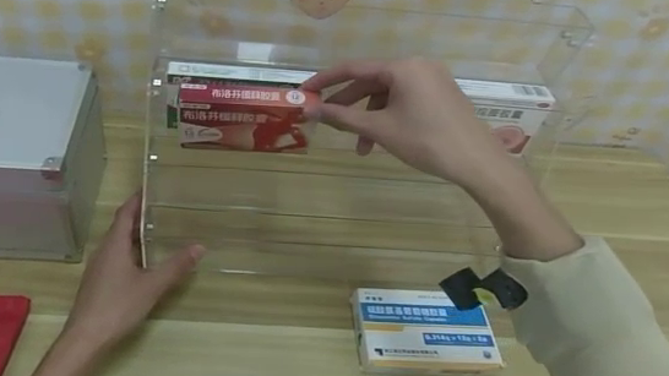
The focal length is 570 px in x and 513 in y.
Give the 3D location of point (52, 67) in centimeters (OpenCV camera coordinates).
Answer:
(-26.9, -12.7, 50.5)

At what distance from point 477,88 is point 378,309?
0.247 meters

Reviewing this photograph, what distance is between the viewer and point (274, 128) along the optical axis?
45.3 cm

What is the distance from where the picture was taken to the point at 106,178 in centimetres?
63.2

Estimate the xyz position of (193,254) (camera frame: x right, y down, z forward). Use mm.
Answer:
(-130, 68, 523)

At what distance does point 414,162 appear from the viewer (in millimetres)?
382

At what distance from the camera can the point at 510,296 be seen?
39.3 centimetres

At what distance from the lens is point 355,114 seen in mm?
403

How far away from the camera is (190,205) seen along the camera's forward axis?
637 millimetres

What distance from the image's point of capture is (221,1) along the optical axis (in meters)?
0.557

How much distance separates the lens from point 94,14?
57.1cm

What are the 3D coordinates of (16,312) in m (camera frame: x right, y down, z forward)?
(-0.286, 0.125, 0.495)

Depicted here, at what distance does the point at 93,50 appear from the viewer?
61.4cm
